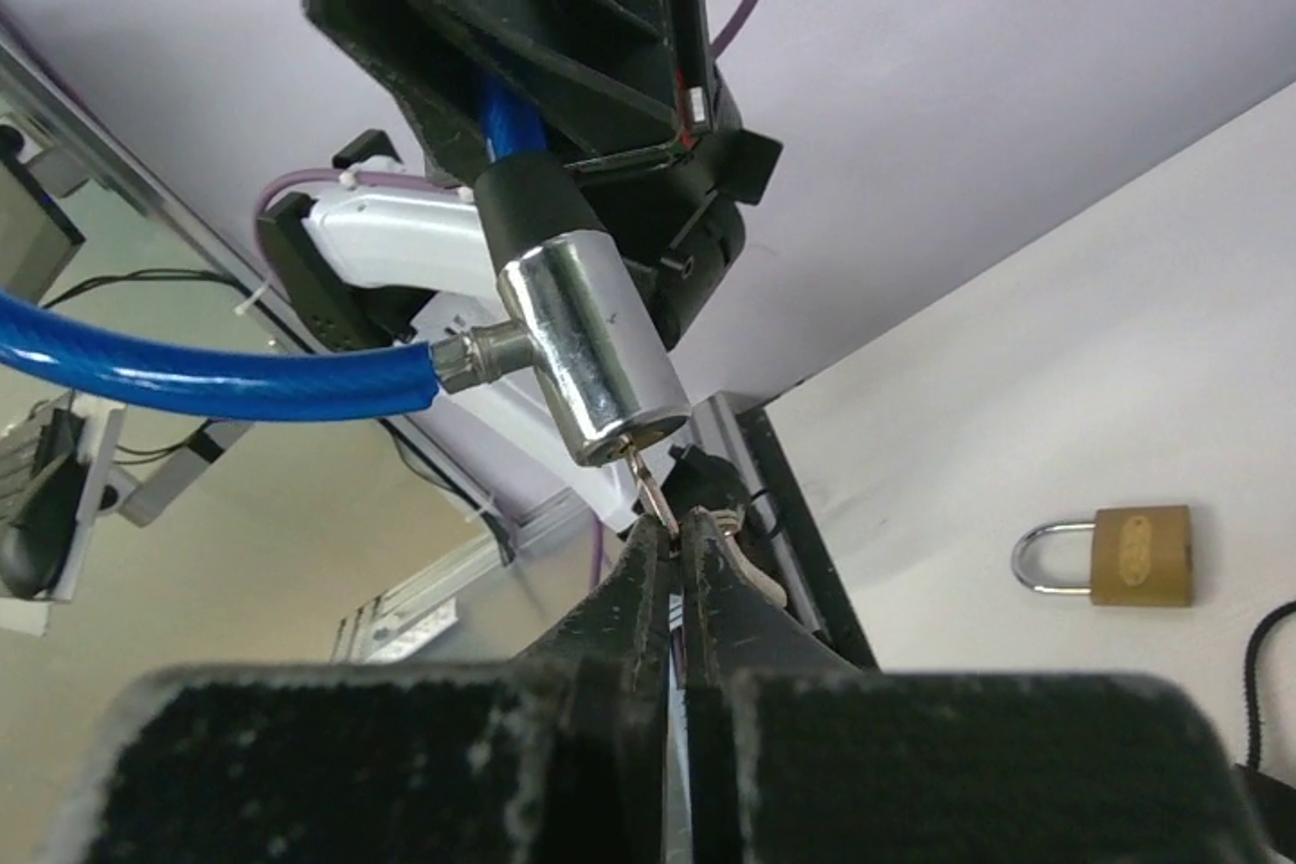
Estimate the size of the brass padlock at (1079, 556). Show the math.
Physical span ≈ 10.3 cm
Endpoints: (1012, 556), (1190, 556)
Span in the image = 1190 − 1012 = 178 px
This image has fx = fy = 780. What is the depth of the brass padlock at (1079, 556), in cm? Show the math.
Distance = focal length × physical span ÷ span in the image = 780 × 10.3 ÷ 178 = 45.1 cm
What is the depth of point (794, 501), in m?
0.680
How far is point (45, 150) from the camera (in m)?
0.640
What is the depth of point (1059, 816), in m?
0.030
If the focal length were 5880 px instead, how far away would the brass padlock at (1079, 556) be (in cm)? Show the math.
Distance = focal length × physical span ÷ span in the image = 5880 × 10.3 ÷ 178 = 340.2 cm
